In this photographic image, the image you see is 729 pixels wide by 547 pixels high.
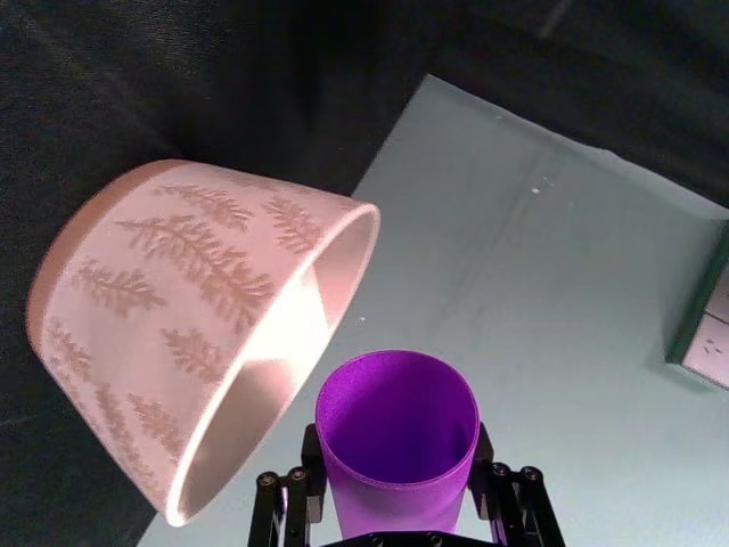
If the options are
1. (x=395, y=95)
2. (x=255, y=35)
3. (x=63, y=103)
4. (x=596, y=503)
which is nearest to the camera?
(x=63, y=103)

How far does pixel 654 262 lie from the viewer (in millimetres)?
715

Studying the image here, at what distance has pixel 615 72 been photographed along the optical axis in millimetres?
662

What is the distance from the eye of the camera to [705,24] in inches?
22.35

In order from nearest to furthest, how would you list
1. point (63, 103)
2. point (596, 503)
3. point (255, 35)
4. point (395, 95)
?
point (63, 103) < point (255, 35) < point (395, 95) < point (596, 503)

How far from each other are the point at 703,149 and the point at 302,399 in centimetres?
71.0

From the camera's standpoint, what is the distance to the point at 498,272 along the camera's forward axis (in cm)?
72.3

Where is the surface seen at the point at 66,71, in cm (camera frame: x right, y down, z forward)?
(-8.0, -5.4, 11.9)

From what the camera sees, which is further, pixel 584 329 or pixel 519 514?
pixel 584 329

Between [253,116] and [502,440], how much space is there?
2.068ft

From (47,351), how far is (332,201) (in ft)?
0.350

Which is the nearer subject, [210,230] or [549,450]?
[210,230]

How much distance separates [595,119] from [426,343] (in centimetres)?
43.7

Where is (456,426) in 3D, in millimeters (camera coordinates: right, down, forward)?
(32, 53, 155)

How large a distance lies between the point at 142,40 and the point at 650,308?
30.77 inches

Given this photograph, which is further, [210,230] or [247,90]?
[247,90]

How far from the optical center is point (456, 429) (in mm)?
155

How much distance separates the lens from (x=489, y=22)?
0.695m

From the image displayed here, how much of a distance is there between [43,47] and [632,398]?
0.795 m

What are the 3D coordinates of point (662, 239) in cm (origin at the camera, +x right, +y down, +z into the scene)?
(48.4, -5.6, 72.1)

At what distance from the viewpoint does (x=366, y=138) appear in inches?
14.83

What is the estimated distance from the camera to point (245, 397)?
222 millimetres

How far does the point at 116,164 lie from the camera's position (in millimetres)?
151
